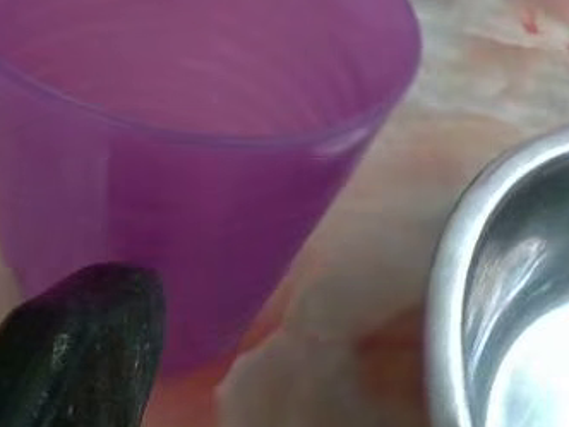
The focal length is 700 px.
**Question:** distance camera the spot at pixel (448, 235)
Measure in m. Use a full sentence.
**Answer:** From the lens, the spot at pixel (448, 235) is about 0.142 metres away.

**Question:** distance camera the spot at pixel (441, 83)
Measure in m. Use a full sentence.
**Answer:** From the lens, the spot at pixel (441, 83) is about 0.249 metres away.

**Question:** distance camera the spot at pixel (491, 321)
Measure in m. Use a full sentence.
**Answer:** From the lens, the spot at pixel (491, 321) is about 0.168 metres away.

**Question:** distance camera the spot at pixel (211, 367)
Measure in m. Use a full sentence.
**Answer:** From the lens, the spot at pixel (211, 367) is about 0.155 metres away.

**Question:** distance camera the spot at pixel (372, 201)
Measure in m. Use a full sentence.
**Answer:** From the lens, the spot at pixel (372, 201) is about 0.200 metres away.

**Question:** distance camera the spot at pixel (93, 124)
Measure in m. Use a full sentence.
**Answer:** From the lens, the spot at pixel (93, 124) is about 0.073 metres away.

